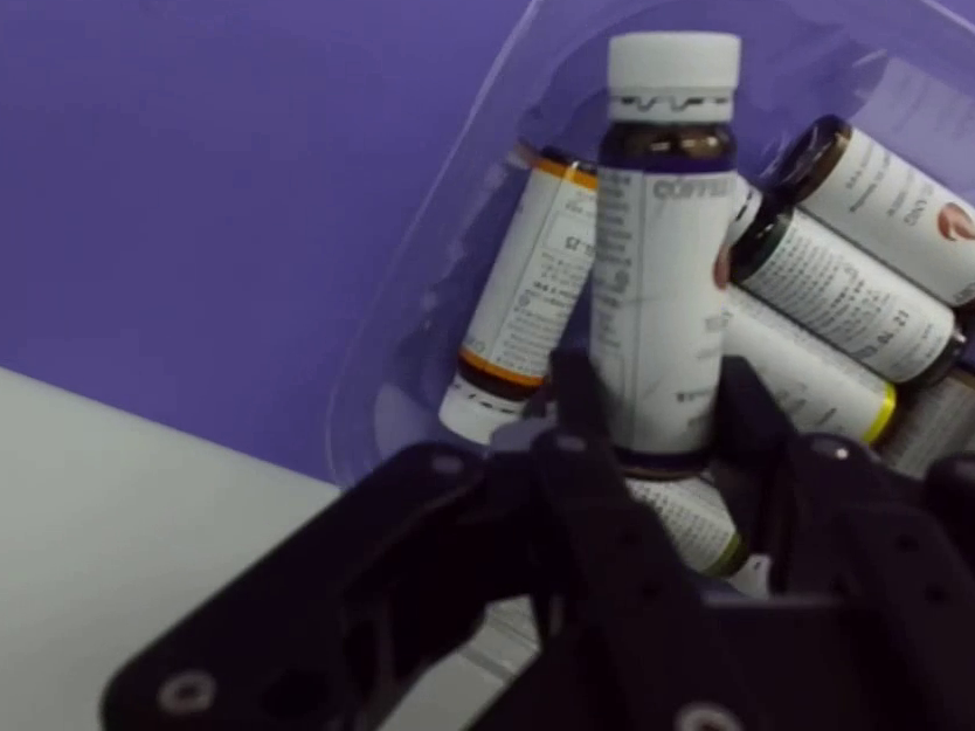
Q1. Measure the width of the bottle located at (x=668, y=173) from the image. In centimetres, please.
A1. 2cm

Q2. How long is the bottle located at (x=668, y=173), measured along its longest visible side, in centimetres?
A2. 8cm

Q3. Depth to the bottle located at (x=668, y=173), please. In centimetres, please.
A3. 14cm

